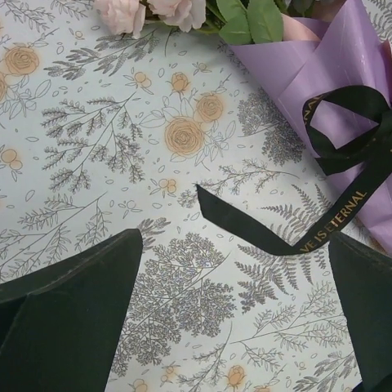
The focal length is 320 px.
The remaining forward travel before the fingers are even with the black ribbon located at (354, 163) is 14.1 centimetres.
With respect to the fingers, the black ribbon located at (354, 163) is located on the right.
